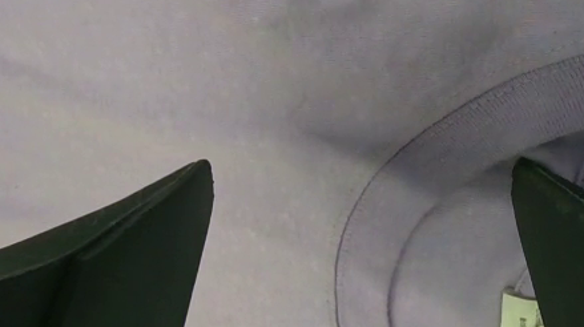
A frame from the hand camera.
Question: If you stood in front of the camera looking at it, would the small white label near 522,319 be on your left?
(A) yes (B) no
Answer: A

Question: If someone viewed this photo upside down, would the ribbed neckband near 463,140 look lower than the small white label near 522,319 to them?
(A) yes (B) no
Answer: A

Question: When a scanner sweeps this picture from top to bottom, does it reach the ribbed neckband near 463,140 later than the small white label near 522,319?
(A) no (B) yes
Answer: A

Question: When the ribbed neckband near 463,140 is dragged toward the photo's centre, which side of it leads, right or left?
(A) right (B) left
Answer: B

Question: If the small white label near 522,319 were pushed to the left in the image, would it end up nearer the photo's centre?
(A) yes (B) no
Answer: A

